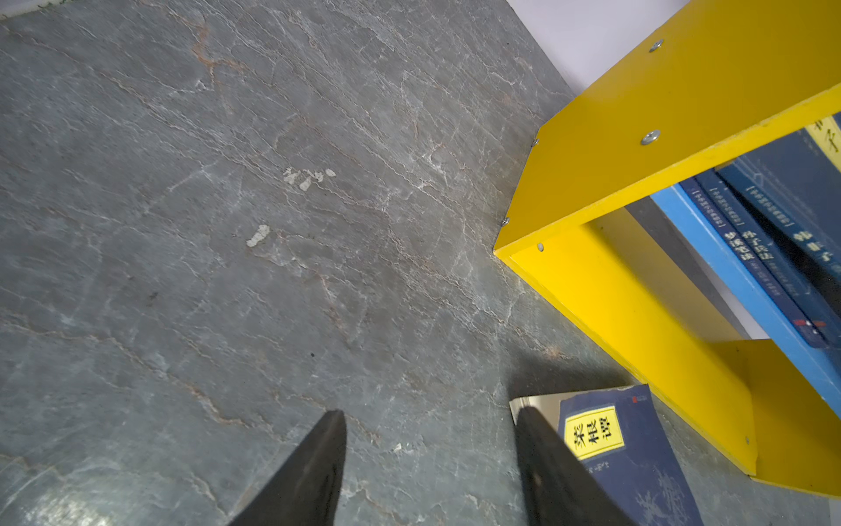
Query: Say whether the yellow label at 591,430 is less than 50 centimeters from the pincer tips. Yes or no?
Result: Yes.
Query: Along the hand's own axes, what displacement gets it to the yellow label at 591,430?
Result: 13.7 centimeters right, then 13.7 centimeters down, then 9.5 centimeters forward.
